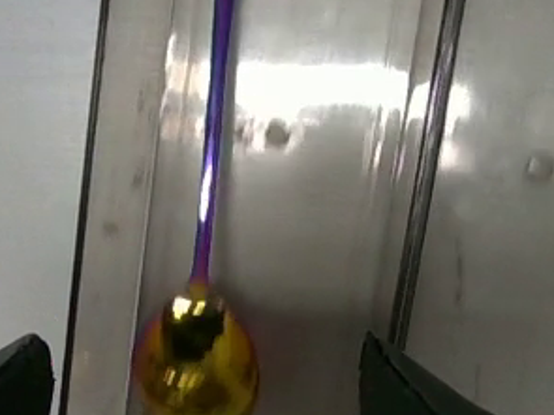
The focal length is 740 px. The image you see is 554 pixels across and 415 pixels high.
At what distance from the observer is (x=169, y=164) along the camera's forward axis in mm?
236

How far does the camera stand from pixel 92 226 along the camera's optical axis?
0.24m

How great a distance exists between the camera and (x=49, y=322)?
242mm

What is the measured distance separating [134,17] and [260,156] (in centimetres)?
5.9

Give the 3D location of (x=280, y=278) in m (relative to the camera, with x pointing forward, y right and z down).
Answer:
(0.233, 0.001, 0.023)

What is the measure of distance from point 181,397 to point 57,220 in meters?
0.07

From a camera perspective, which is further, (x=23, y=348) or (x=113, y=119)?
(x=113, y=119)

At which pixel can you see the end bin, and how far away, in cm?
(282,92), 23.0 cm

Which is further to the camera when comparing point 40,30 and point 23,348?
point 40,30

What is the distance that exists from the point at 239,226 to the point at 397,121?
58 millimetres

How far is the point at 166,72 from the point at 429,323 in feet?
0.37

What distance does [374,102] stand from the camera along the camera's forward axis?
22.8 centimetres

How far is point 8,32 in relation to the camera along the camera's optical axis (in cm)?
23.7

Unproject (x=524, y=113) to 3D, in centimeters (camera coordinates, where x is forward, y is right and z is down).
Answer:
(22.4, 7.3, -2.7)

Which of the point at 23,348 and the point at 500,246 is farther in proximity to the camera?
the point at 500,246

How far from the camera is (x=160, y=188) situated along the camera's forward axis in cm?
23.6

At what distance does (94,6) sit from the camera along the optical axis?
23.5cm

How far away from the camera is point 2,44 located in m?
0.24
